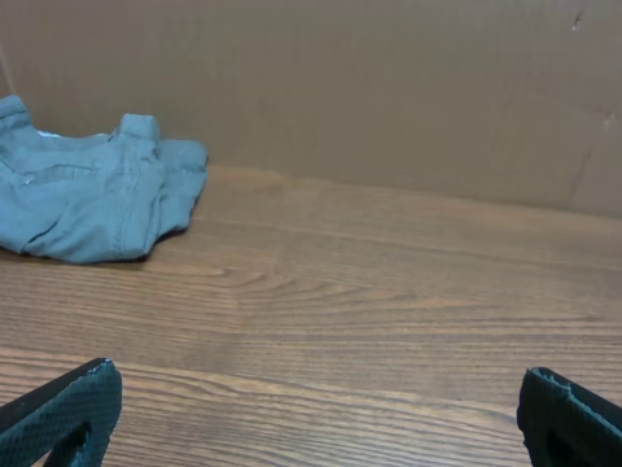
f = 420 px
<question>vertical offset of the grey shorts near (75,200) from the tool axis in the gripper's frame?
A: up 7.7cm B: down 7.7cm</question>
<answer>B: down 7.7cm</answer>
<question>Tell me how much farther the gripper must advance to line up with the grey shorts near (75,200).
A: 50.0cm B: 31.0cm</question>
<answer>B: 31.0cm</answer>
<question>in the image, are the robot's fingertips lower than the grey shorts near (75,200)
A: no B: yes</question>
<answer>B: yes</answer>
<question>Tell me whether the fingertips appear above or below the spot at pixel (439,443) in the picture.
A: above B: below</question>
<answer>A: above</answer>
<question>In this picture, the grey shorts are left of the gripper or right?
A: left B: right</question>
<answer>A: left</answer>
